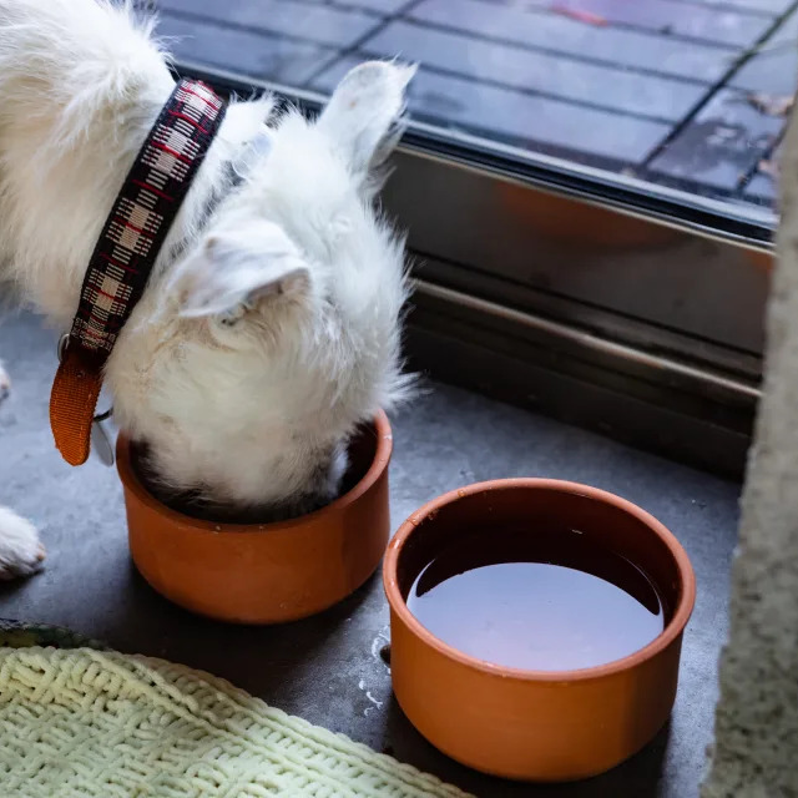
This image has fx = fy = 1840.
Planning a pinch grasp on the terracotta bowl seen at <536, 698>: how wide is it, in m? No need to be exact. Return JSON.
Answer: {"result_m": 0.13}
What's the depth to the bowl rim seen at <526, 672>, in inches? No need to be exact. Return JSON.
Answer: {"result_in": 31}
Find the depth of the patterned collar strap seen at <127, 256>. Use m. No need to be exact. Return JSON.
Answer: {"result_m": 0.79}
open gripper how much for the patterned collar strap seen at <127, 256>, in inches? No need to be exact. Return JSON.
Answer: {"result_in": 1}
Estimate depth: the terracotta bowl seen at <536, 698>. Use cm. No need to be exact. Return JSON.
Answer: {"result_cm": 78}
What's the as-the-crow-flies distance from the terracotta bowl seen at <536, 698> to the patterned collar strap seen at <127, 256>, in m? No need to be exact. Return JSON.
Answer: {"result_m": 0.26}
